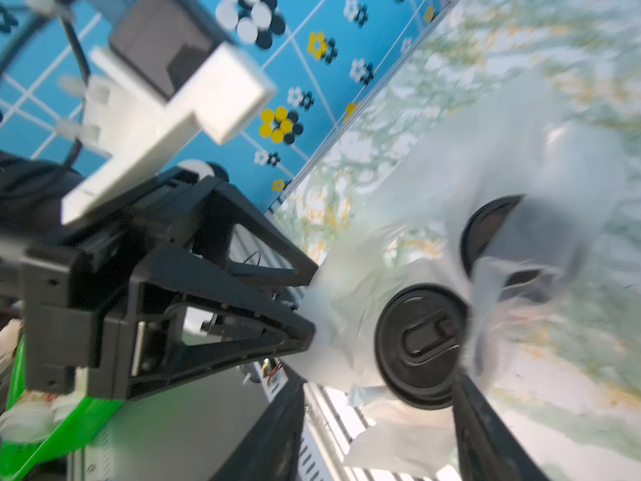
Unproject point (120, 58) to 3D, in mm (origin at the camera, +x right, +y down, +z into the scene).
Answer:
(-70, -61, 113)

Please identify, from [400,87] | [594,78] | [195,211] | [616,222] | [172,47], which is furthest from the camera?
[400,87]

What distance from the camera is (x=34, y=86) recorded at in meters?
0.457

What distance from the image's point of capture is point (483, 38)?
1.690ft

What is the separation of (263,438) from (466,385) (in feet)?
0.193

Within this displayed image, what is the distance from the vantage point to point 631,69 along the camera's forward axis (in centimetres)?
34.1

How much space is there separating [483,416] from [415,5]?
30.59 inches

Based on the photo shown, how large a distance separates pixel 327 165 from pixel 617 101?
49.8cm

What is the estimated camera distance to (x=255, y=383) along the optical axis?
491 mm

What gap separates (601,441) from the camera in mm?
244

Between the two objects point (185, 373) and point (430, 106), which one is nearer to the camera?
point (185, 373)

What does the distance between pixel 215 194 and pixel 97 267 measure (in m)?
0.072

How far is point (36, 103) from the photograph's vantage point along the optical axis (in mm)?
468

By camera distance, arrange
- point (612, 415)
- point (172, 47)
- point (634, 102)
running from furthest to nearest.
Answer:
point (634, 102) > point (612, 415) > point (172, 47)

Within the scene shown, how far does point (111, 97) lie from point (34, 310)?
7.8 cm

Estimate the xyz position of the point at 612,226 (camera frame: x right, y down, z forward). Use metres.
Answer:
(0.363, -0.016, 0.294)

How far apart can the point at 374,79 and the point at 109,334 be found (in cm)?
69.2

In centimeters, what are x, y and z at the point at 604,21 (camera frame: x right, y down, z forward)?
(47.7, -34.7, 38.9)

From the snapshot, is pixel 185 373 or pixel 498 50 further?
pixel 498 50

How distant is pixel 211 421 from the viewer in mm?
509

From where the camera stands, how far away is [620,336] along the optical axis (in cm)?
25.9

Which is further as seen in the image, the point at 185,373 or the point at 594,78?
the point at 594,78

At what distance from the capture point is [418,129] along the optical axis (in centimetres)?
51.7
